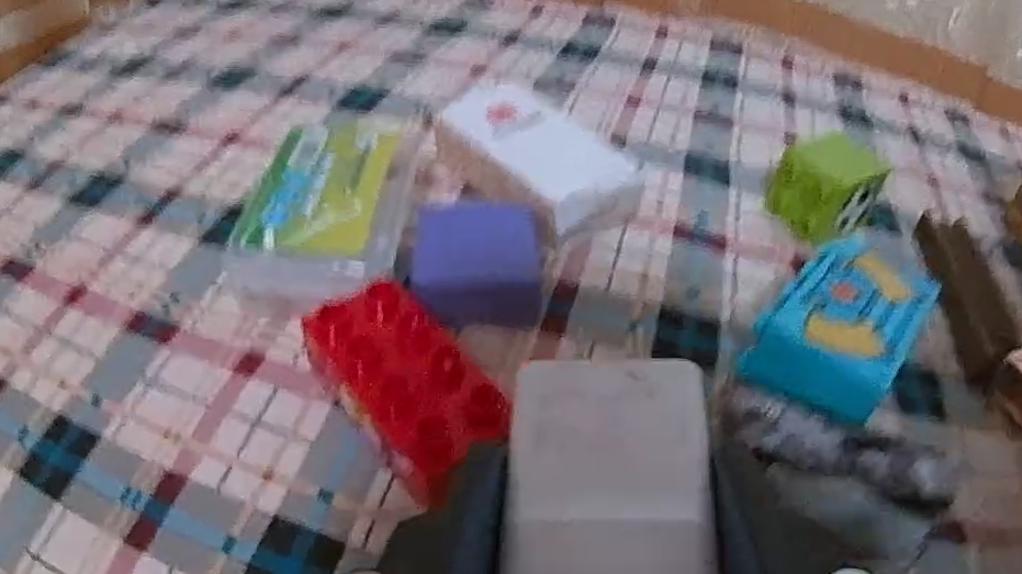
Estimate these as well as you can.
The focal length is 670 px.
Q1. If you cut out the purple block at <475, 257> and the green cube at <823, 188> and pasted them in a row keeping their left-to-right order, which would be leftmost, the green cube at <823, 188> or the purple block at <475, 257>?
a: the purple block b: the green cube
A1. a

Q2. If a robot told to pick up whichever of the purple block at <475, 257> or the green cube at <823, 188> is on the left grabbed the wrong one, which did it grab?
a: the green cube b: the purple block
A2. a

